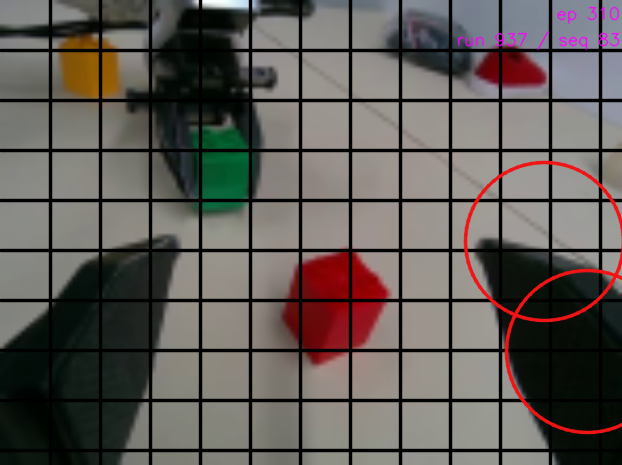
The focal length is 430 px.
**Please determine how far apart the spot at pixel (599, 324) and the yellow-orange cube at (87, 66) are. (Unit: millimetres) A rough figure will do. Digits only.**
358

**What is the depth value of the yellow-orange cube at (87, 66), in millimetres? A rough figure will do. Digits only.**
318

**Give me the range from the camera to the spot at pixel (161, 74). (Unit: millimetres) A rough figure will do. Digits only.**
254

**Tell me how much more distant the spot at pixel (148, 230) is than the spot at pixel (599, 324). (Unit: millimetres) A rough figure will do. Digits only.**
176

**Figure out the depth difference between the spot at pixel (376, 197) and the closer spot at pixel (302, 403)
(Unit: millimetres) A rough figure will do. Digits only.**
135

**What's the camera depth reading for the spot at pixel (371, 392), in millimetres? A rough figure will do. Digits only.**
192

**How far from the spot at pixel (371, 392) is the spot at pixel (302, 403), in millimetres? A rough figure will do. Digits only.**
32

